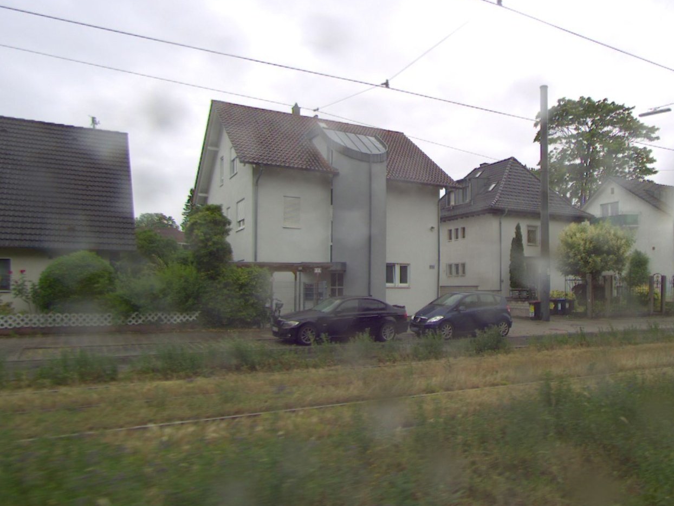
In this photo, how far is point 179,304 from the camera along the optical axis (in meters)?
19.1

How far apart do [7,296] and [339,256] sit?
13.2 meters

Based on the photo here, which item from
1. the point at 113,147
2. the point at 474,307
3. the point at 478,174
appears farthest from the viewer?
the point at 478,174

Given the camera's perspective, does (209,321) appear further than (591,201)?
No

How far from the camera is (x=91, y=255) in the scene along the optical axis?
21.0 meters

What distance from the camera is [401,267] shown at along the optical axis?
2897 cm

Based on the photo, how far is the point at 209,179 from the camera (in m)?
34.2

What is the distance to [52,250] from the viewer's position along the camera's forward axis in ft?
72.5

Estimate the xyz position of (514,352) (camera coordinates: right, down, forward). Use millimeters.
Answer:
(3934, 2124, 11405)

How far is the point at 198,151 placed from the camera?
3294 centimetres

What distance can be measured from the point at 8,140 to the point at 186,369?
2083 centimetres

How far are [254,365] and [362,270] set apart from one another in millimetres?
15827

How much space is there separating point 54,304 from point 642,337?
19.6 meters

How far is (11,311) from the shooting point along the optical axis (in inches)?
798

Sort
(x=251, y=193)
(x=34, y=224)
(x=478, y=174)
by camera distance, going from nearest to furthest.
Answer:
(x=34, y=224) → (x=251, y=193) → (x=478, y=174)

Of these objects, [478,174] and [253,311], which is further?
[478,174]

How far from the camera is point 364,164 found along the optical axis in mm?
25956

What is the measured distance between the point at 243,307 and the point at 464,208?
21.2 metres

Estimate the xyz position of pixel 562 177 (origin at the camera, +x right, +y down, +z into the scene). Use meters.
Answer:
(28.16, -9.09, 64.49)

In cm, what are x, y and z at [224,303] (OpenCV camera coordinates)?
(-392, 174, 1941)

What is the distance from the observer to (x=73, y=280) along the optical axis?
2019 cm

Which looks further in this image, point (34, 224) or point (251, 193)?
point (251, 193)

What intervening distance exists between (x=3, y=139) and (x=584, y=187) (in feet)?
165
